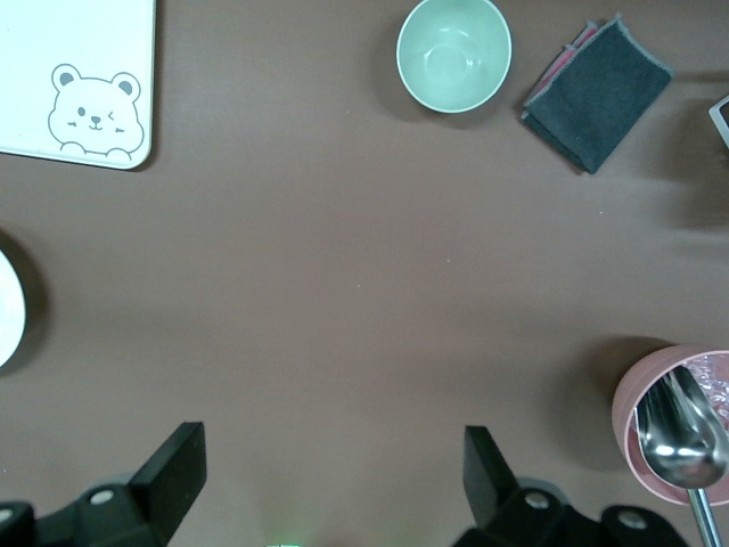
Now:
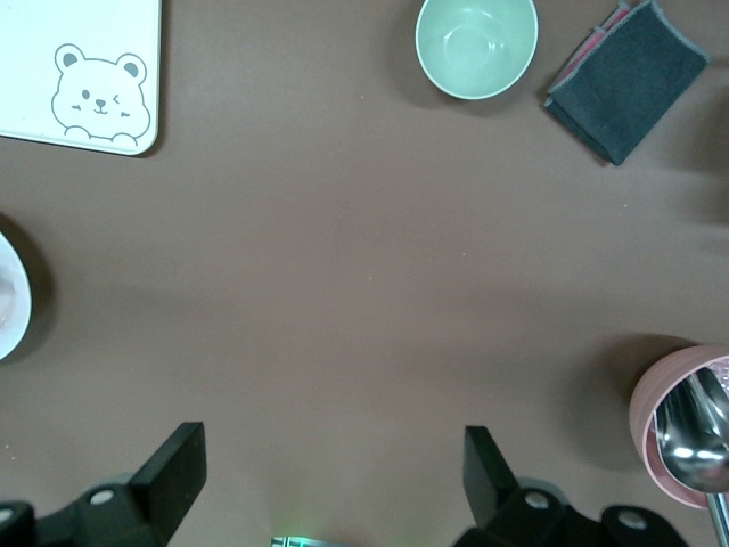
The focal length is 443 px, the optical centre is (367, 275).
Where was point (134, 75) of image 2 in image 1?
[129, 93]
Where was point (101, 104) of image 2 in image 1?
[97, 120]
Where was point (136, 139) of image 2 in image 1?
[130, 154]
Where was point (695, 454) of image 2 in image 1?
[676, 451]
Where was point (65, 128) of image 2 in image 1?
[61, 144]
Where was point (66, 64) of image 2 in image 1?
[63, 83]
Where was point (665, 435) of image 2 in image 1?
[647, 434]
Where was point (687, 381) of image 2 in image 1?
[665, 380]
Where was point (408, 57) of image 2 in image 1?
[390, 74]
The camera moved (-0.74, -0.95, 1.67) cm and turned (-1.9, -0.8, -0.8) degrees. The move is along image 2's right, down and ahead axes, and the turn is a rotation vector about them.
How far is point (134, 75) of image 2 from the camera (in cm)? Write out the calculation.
In image 1: (129, 93)
Lens distortion: small
Corrected for the turn = (129, 93) rotated by (1.9, 0.8, 0.8) degrees = (136, 74)
Parallax in x = 136 - 134 = 2 px, too small to triangulate
Depth by eye: about 49.4 cm
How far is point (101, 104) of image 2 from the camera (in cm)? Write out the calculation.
In image 1: (97, 120)
Lens distortion: small
Corrected for the turn = (97, 120) rotated by (1.9, 0.8, 0.8) degrees = (104, 101)
Parallax in x = 104 - 101 = 3 px, too small to triangulate
Depth by eye: about 50.4 cm
